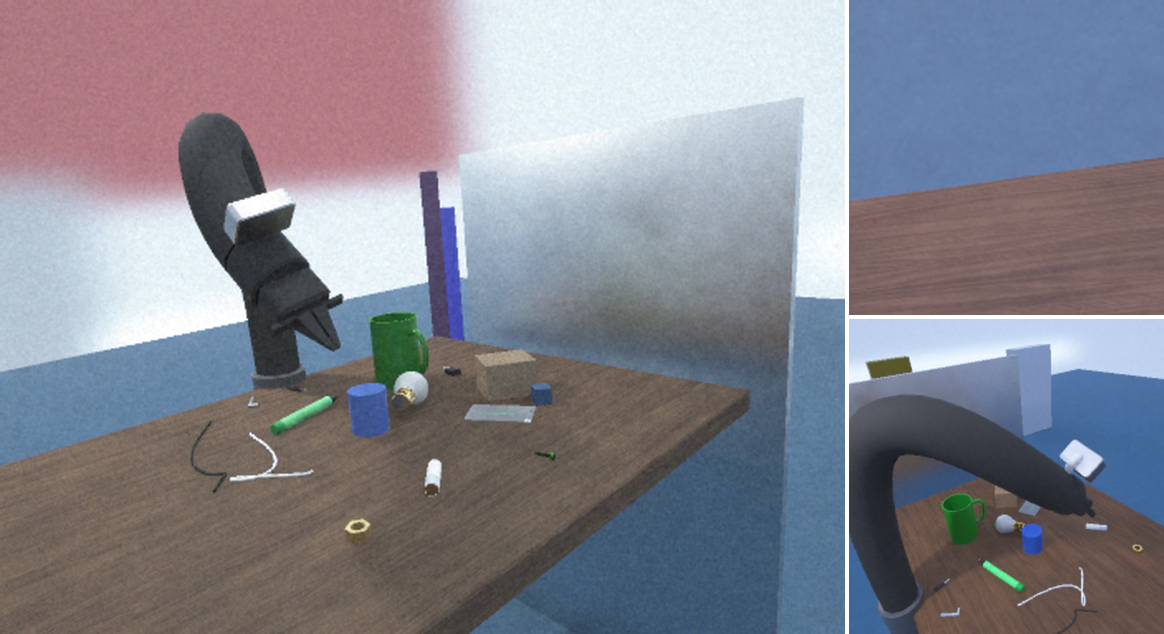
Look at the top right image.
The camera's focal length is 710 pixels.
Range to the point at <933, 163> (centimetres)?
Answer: 147.1
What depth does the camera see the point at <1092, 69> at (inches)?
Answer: 60.7
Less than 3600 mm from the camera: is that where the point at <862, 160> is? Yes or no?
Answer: Yes
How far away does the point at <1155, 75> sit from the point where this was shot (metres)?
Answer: 1.470
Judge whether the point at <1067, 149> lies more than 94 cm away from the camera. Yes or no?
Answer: Yes
